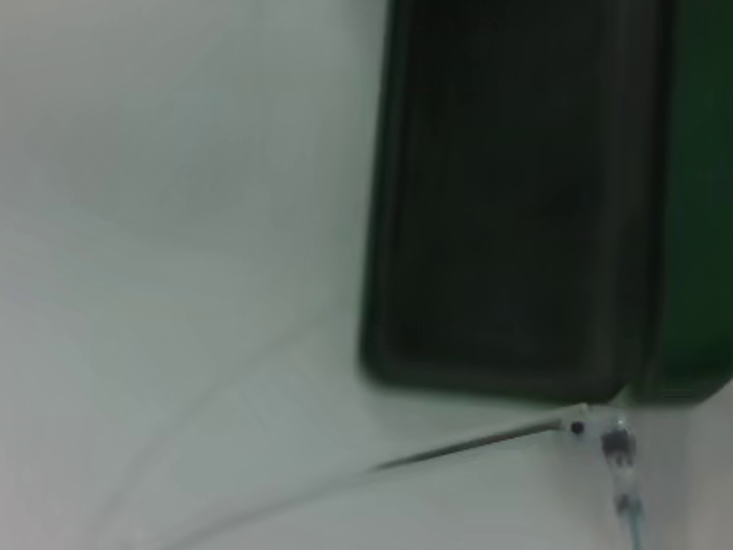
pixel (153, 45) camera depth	28.0 centimetres.
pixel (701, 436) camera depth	27.7 centimetres.
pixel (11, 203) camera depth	26.8 centimetres.
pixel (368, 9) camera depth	28.9 centimetres.
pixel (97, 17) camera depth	27.9 centimetres.
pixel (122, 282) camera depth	26.7 centimetres.
